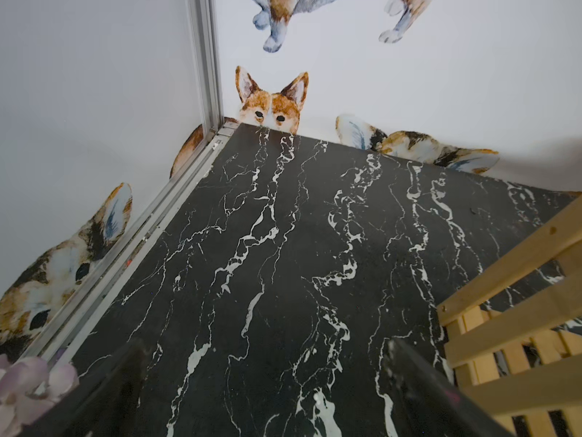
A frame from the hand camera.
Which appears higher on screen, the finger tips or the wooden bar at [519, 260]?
The wooden bar at [519, 260].
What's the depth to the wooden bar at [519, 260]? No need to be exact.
187 mm.
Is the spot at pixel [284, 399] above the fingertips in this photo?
No.
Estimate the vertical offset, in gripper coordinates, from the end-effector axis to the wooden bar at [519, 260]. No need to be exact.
Down: 27 mm.
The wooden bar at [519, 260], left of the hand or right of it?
Right.
